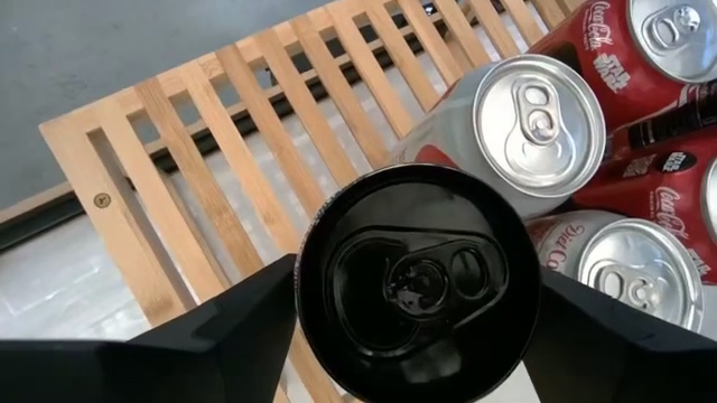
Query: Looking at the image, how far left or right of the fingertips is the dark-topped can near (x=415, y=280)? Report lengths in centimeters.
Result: 0.2 cm to the right
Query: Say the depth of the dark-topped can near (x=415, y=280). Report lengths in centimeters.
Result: about 8.4 cm
